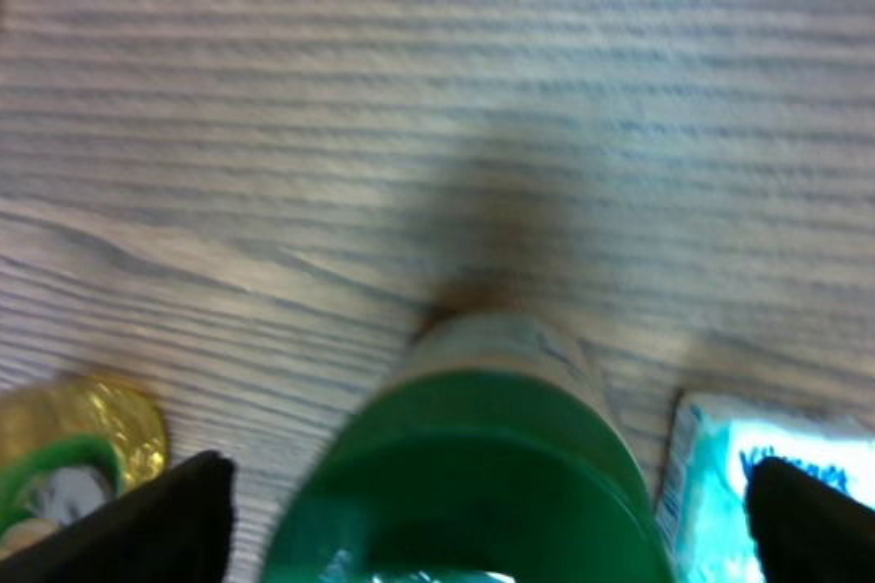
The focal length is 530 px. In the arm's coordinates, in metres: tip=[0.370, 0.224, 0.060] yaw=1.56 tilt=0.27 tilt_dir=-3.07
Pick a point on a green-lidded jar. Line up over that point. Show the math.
Green-lidded jar: at (473, 485)
Where the gripper would land: (510, 371)
Error right in the image ≈ -0.003 m
Error up in the image ≈ 0.012 m, after correcting for the viewing angle (in raw pixels, the point is below the landing spot)
Image right, in the arm's axes = (cos(yaw), sin(yaw)) = (cos(1.56), sin(1.56)) = (0.011, 1.000)
Image up, in the arm's axes = (-sin(yaw), cos(yaw)) = (-1.000, 0.011)
Move = error right * image right + error up * image up = -0.003 * (0.011, 1.000) + 0.012 * (-1.000, 0.011) = (-0.012, -0.003) m
Goal = tip + move = (0.370, 0.224) + (-0.012, -0.003) = (0.358, 0.221) m
Length of the move = sqrt((-0.012)^2 + (-0.003)^2) = 0.012 m
Lined up to begin with (within 0.02 m)? 0.012 < 0.02, so yes
